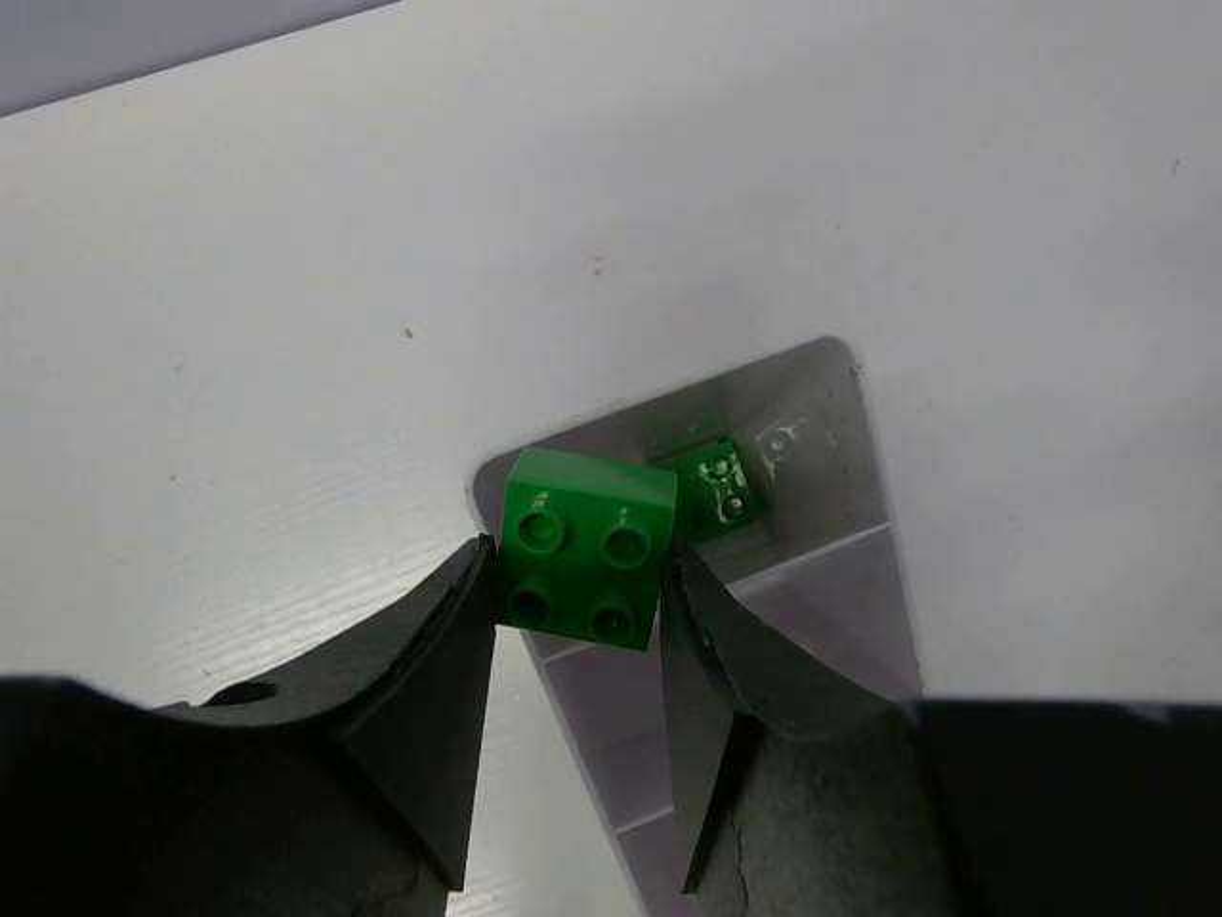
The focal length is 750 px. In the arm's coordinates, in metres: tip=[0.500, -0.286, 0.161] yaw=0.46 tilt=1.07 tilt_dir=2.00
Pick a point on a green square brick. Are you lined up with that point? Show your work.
Green square brick: at (587, 524)
Spot straight below the gripper: (578, 552)
Gap right in the image ≈ 0.001 m
Gap up in the image ≈ 0.004 m
Image right, in the arm's axes = (cos(yaw), sin(yaw)) = (cos(0.46), sin(0.46)) = (0.896, 0.444)
Image up, in the arm's axes = (-sin(yaw), cos(yaw)) = (-0.444, 0.896)
Move = gap right × image right + gap up × image up = 0.001 × (0.896, 0.444) + 0.004 × (-0.444, 0.896) = (-0.001, 0.004) m
Target = tip + move = (0.500, -0.286) + (-0.001, 0.004) = (0.499, -0.282) m
Distance to move = √((-0.001)² + 0.004²) = 0.004 m
Lined up (within 0.02 m)? 0.004 < 0.02, so yes
